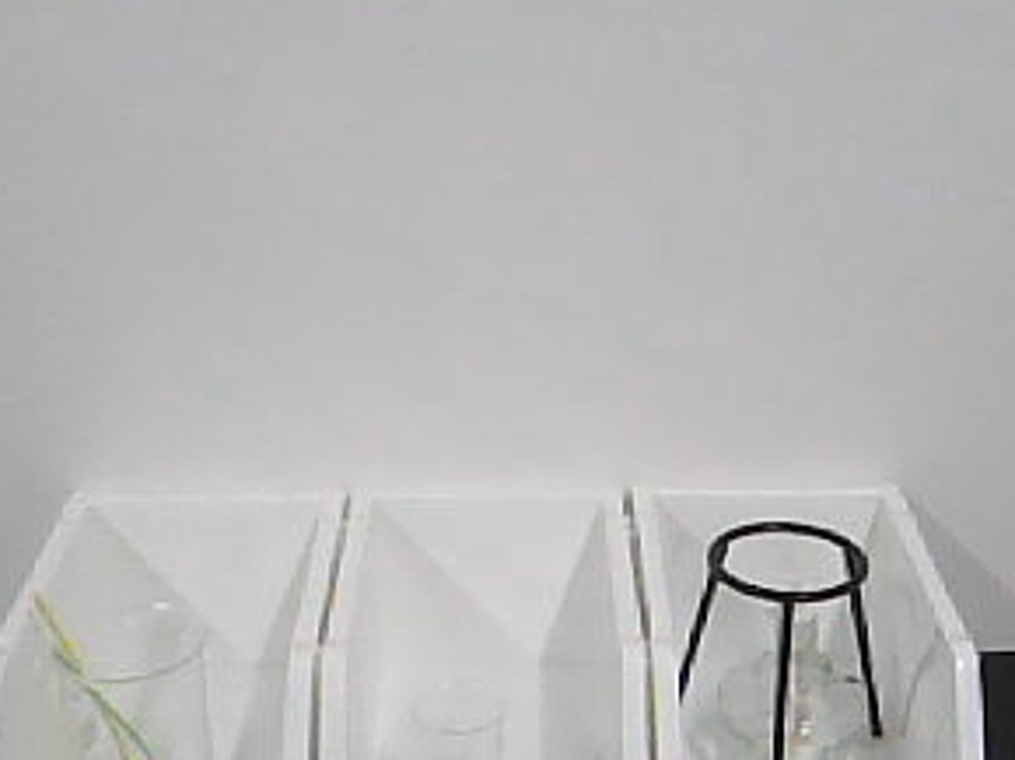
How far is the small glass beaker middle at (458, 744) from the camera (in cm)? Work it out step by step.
True size: about 5.2 cm
Edges: (411, 744), (505, 744)
Apparent size = 505 - 411 = 94 px
Focal length: about 1720 px
Distance from the camera = focal length * true size / apparent size = 1720 * 5.2 / 94 = 95.1 cm
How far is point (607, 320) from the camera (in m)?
0.943
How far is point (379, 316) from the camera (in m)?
0.938
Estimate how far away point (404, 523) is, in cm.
97.5
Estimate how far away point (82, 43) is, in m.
0.876
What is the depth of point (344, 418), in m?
0.962
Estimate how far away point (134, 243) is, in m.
0.909
